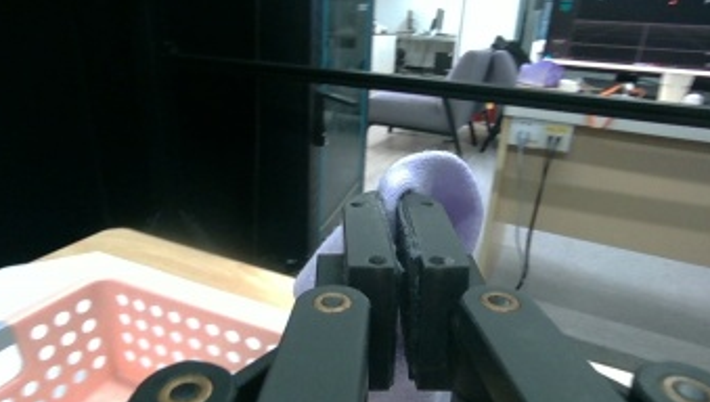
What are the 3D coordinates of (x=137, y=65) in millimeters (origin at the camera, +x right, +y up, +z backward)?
(-637, 394, -1326)

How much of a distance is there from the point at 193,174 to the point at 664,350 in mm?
1609

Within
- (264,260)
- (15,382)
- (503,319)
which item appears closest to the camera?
(503,319)

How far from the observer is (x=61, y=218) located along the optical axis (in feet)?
4.17

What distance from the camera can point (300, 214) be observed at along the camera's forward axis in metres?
1.53

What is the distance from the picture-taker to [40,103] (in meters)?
1.14

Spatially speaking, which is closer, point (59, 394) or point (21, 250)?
point (59, 394)

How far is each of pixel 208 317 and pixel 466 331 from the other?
0.24m

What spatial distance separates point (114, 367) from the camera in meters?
0.32

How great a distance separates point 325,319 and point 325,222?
168.3 cm

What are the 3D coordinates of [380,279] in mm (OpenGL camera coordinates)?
(4, -14, -80)

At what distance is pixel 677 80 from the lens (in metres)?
1.23

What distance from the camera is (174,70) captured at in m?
1.36

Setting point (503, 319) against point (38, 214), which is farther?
point (38, 214)

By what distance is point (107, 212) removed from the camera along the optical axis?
1396 millimetres

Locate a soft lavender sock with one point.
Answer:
(432, 191)

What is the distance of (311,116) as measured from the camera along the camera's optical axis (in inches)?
56.32

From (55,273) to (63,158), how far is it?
36.05 inches
